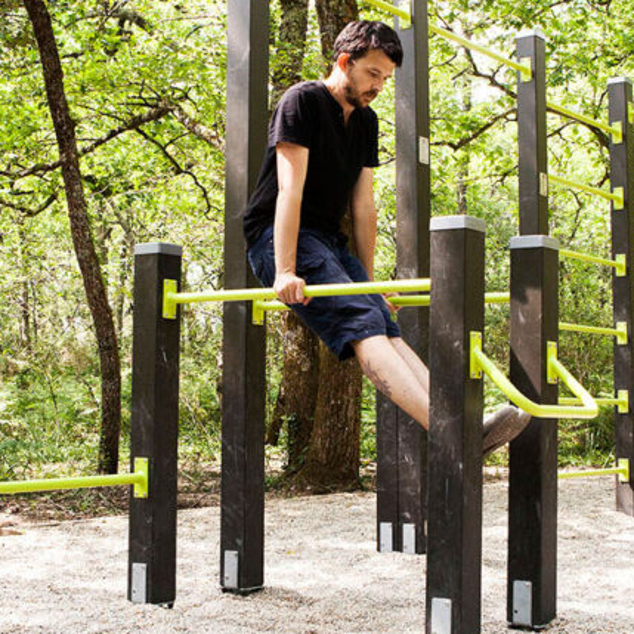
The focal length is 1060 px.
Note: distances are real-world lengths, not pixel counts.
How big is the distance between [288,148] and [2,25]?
13.9ft

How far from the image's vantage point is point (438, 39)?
966 centimetres

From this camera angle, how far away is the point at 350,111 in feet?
10.6

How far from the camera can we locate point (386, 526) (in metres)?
4.20

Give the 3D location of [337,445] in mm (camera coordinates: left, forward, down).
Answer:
(-125, 6470, 775)

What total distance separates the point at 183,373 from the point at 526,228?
5.45m

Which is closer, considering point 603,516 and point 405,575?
point 405,575

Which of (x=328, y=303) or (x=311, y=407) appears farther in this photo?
(x=311, y=407)

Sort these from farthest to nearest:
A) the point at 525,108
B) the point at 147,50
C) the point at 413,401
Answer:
1. the point at 147,50
2. the point at 525,108
3. the point at 413,401

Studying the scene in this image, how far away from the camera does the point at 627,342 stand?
214 inches

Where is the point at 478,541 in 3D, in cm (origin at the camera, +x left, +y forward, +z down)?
(-41, 273, 57)

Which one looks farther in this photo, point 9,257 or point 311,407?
point 9,257

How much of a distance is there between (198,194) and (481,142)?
2.73 metres

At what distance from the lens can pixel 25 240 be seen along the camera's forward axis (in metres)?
10.3

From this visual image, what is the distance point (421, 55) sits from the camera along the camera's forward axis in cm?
419

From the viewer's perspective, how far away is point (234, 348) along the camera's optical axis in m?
3.32

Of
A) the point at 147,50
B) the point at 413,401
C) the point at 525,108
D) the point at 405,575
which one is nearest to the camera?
the point at 413,401

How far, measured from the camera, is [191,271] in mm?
11080

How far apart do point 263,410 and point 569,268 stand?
8324mm

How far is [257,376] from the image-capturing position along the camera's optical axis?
10.9 feet

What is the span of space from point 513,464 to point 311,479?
141 inches

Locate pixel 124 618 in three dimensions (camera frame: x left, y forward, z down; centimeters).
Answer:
(54, 305, 85)

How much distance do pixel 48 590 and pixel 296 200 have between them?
5.05ft
